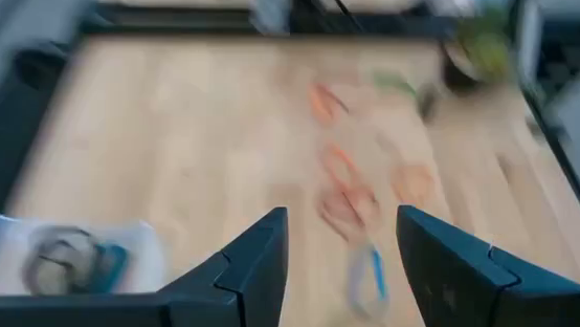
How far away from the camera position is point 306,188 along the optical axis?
432mm

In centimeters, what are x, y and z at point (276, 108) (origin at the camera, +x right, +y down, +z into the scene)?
(-1.8, -8.1, 49.8)

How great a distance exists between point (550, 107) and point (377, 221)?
1.169 ft

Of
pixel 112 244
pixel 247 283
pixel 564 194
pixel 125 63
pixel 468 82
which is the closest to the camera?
pixel 247 283

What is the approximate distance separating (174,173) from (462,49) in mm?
448

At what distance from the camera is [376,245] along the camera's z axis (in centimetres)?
39.4

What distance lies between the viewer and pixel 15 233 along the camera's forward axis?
39.4cm

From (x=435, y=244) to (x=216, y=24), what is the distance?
57.9 centimetres

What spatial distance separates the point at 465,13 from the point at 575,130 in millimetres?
247

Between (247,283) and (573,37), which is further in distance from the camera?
(573,37)

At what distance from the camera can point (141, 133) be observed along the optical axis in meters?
0.47

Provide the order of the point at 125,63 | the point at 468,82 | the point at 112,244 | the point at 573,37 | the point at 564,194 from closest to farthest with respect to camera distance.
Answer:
1. the point at 112,244
2. the point at 564,194
3. the point at 468,82
4. the point at 125,63
5. the point at 573,37

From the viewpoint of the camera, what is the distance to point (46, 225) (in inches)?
15.70

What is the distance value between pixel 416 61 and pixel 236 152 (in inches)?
13.35

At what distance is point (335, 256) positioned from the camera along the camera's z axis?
1.270ft

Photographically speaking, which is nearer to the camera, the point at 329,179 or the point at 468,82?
the point at 329,179

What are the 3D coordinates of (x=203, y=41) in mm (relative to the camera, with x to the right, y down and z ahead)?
(-144, -204, 570)

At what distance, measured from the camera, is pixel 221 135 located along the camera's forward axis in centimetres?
47.2

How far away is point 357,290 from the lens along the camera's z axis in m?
0.37

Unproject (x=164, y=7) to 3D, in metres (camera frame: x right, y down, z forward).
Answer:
(-0.216, -0.270, 0.593)

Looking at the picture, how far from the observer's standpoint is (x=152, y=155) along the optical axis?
455mm

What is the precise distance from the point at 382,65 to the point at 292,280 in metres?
0.37

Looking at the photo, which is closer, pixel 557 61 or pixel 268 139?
pixel 268 139
